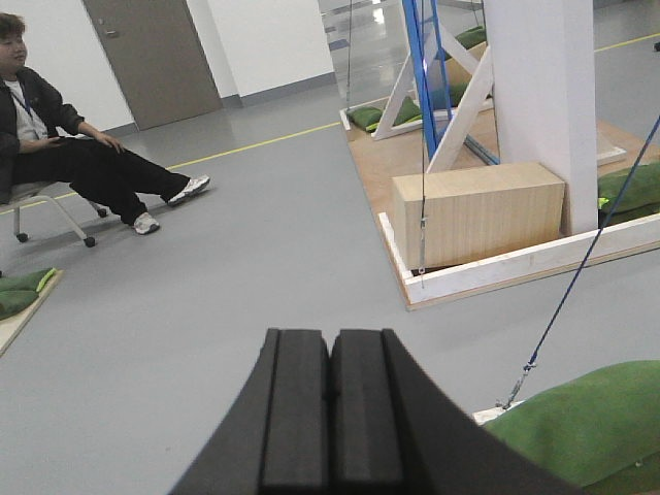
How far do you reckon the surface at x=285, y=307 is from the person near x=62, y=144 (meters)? About 1.468 meters.
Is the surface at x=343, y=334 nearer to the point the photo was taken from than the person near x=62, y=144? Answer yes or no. yes
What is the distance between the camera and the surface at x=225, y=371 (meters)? The depth is 1.575 meters.
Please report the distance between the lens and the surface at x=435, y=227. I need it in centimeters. Looks like 157.7 centimeters.
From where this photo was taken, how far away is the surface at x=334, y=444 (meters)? 0.086 meters or so.
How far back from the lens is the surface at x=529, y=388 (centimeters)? The camera is 123.8 centimeters from the surface at x=529, y=388.
